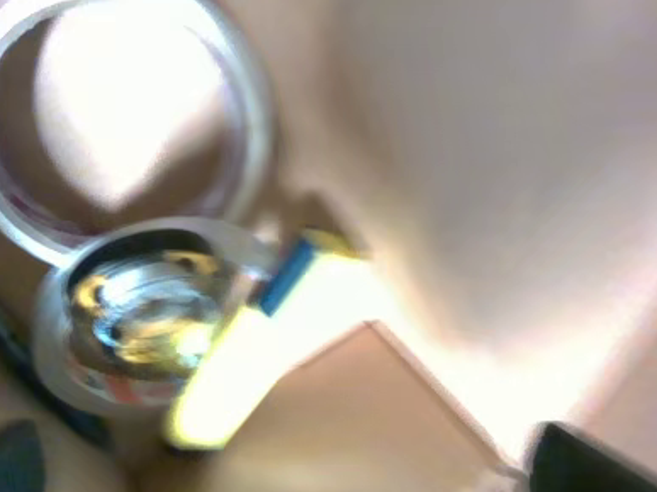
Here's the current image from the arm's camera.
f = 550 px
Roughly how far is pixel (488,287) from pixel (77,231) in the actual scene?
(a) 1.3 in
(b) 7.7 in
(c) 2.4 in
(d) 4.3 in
(b)
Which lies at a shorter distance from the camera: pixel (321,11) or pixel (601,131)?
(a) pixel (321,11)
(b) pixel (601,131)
(a)
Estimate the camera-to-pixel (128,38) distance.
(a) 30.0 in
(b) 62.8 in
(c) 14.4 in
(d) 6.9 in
(d)
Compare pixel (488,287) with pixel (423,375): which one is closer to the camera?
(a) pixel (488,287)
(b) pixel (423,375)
(b)
